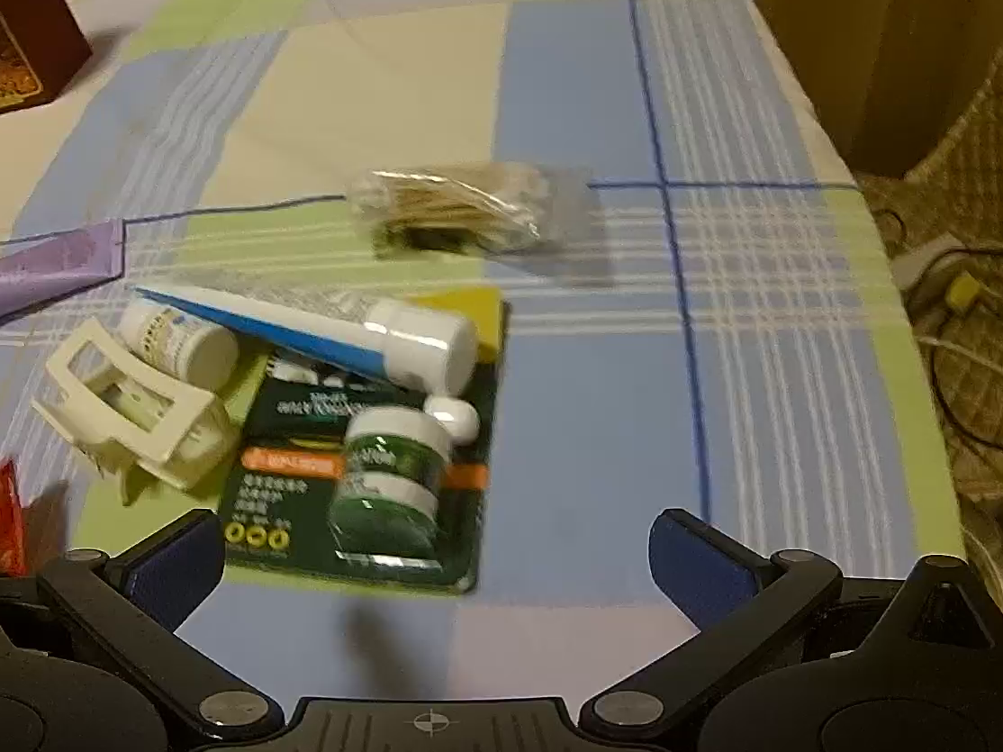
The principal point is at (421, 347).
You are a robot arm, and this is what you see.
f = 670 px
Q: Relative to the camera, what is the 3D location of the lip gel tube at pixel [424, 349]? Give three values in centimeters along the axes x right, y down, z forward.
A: (0.2, 0.3, 21.8)
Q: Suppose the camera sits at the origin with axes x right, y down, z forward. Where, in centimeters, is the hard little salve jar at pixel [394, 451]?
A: (-0.7, 3.3, 19.6)
